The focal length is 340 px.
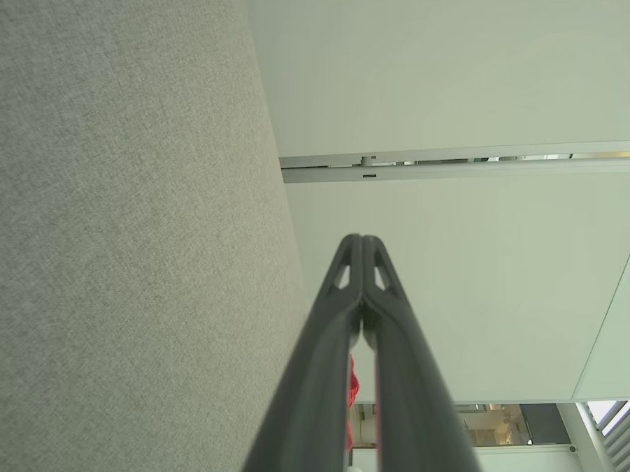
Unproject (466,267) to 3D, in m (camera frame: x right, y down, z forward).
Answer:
(0.402, 0.084, 0.882)

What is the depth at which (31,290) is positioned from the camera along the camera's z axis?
0.494 ft

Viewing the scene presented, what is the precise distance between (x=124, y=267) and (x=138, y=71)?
0.108 meters

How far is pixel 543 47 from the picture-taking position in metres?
0.604

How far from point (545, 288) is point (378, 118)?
0.655 m

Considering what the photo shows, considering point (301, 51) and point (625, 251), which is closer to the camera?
point (301, 51)

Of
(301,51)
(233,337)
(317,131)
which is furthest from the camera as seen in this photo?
(317,131)

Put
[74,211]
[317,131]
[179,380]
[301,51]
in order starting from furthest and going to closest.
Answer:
[317,131] > [301,51] > [179,380] > [74,211]

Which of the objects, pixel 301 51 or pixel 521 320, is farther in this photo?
pixel 521 320

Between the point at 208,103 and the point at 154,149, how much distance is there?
76mm

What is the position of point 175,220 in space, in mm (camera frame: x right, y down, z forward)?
(-89, -10, 230)

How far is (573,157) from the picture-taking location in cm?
69.8

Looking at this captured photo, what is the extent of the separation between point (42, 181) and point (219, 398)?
0.207m

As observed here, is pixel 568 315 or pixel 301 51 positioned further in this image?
pixel 568 315

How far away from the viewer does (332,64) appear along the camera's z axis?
26.95 inches

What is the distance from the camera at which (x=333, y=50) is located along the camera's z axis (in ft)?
2.201

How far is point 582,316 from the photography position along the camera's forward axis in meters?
0.908

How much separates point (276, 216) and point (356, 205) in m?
0.458

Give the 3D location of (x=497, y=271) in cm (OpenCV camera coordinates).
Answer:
(48.8, 9.5, 87.5)

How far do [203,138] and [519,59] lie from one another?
2.179ft

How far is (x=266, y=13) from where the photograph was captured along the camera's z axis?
0.658 m

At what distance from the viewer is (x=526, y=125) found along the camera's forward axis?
0.681 m

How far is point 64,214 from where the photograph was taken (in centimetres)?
16.1
